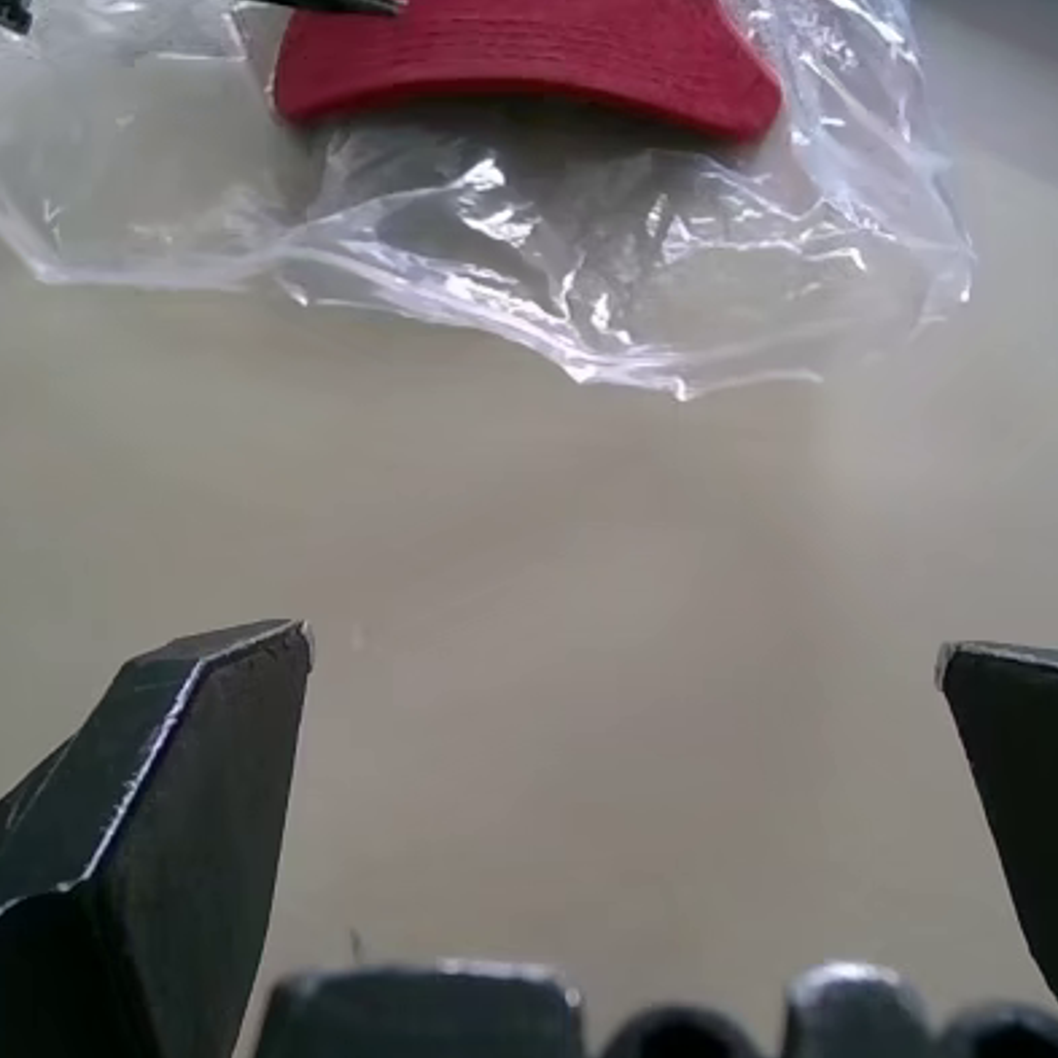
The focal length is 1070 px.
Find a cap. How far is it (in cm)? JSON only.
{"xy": [510, 52], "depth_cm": 26.2}
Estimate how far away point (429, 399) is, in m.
0.217
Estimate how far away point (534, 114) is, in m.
0.269
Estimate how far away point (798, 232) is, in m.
0.245
